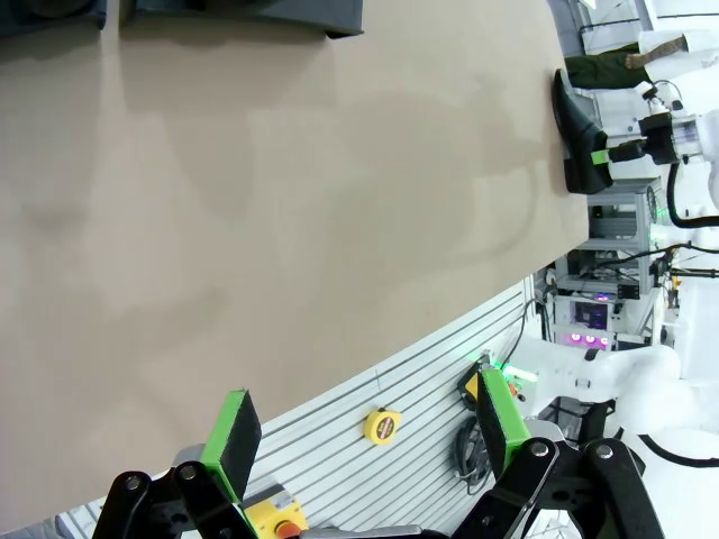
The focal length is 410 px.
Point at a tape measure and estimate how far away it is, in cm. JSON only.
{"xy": [383, 421], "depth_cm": 65.4}
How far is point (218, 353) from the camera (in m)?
0.349
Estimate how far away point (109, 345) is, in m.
0.286
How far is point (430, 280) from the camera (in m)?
0.521
